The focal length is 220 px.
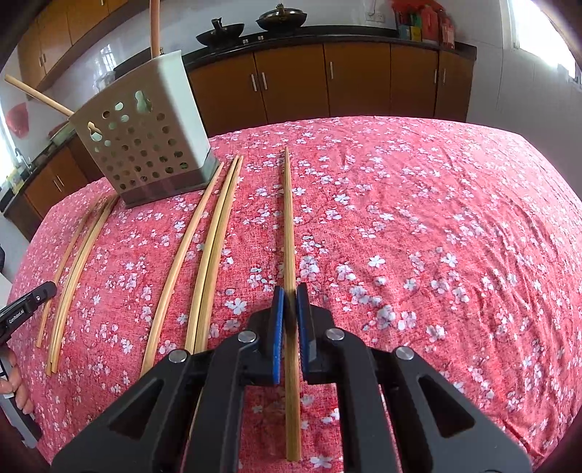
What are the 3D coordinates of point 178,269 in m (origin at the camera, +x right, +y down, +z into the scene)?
(-0.085, 0.025, 0.153)

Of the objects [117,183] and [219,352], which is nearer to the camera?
[219,352]

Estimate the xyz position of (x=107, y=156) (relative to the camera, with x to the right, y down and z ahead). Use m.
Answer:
(-0.197, -0.086, 0.170)

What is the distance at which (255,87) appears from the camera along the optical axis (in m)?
1.052

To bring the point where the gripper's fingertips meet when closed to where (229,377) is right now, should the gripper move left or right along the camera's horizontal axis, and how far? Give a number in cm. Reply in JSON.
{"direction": "left", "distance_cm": 1.9}

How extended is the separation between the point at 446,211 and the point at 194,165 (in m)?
0.239

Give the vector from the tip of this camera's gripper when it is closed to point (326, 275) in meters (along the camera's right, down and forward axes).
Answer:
(0.021, -0.012, 0.009)

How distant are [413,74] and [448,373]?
5.201ft

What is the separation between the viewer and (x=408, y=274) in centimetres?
12.8

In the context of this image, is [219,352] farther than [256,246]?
No

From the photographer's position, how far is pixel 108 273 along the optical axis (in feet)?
0.534

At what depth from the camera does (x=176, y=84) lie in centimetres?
14.5

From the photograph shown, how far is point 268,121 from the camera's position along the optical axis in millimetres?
1229

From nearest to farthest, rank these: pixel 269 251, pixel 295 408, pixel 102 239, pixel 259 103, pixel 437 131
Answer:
1. pixel 295 408
2. pixel 269 251
3. pixel 102 239
4. pixel 437 131
5. pixel 259 103

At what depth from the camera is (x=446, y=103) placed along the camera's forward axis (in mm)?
1115

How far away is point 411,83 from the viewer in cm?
104.1

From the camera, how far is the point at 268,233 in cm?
16.8

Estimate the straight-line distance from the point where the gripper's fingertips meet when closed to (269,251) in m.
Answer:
0.041

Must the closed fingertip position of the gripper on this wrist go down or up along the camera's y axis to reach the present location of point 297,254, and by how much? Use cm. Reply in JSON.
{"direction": "up", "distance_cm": 2.4}

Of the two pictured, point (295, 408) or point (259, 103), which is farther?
point (259, 103)

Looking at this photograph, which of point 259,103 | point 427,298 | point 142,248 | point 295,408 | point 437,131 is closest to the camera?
point 295,408

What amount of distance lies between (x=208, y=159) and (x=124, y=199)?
123 mm

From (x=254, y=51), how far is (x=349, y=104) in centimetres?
65.6

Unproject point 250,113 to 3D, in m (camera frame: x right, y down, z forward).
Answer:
(-0.241, -0.725, 1.172)

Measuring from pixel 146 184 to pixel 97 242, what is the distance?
101 millimetres

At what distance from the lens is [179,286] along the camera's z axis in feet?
0.480
